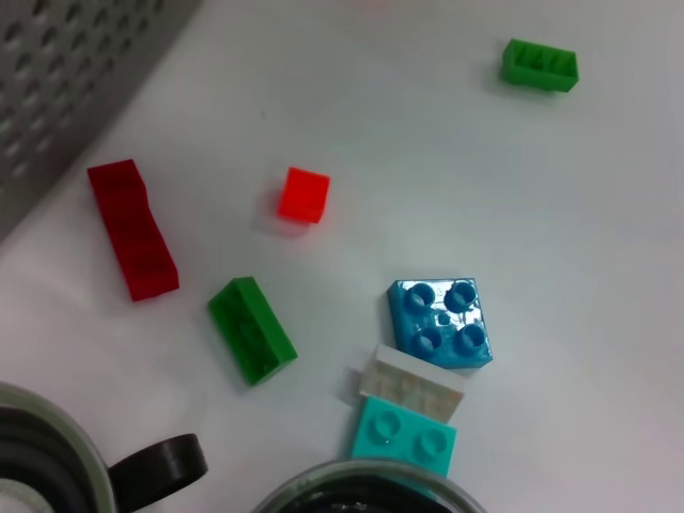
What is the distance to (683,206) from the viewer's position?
288mm

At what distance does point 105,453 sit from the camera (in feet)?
0.645

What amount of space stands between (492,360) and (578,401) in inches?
1.47

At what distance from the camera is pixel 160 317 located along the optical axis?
216 mm

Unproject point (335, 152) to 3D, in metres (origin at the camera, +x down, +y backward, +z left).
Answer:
(-0.043, -0.259, 0.000)

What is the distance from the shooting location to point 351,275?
238 mm

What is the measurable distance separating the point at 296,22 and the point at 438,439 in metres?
0.182

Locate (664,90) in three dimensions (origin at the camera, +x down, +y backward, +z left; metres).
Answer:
(-0.083, -0.317, -0.158)

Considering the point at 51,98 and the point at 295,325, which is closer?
the point at 51,98

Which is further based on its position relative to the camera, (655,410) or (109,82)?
(655,410)

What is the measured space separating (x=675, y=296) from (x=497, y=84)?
117mm

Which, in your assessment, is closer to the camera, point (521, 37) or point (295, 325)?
point (295, 325)

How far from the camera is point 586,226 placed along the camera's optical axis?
27.2cm

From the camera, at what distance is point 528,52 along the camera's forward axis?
0.291 metres

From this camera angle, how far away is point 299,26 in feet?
0.922

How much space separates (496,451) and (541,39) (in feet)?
0.646

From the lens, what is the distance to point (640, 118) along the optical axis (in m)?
0.305
